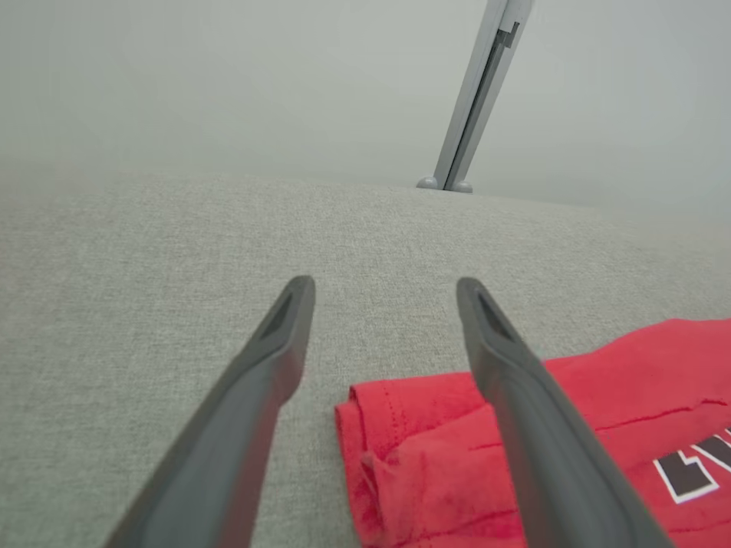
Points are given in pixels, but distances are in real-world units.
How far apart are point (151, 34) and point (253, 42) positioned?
12.6 centimetres

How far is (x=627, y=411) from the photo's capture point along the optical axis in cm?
17.2

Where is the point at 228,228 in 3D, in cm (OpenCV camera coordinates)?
(-9.3, -3.1, 26.3)

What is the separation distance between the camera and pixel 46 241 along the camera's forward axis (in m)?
0.226

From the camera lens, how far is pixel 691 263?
326mm

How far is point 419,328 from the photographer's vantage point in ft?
0.692

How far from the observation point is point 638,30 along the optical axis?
52.7 cm

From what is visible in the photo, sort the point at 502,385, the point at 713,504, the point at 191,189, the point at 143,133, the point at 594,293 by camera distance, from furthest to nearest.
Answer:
the point at 143,133, the point at 191,189, the point at 594,293, the point at 713,504, the point at 502,385

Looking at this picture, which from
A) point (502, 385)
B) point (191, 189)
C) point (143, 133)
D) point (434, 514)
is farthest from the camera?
point (143, 133)

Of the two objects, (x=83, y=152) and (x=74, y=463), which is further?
(x=83, y=152)

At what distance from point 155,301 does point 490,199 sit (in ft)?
1.016

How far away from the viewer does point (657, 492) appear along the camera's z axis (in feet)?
0.506

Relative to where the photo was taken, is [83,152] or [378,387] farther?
[83,152]

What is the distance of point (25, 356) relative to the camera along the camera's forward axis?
0.556 ft

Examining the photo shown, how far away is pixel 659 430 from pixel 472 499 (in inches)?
4.24

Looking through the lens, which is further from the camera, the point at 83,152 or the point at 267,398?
the point at 83,152

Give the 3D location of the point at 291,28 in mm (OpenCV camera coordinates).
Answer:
(-98, -328, 495)

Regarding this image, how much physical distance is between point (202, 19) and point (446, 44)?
0.329 metres

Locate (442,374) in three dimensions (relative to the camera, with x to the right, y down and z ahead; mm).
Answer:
(40, 51, 189)

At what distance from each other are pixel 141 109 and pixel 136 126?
28 mm

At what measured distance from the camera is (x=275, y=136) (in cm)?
58.9

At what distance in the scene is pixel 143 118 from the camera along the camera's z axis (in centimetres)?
55.3

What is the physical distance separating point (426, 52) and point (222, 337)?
1.692 feet
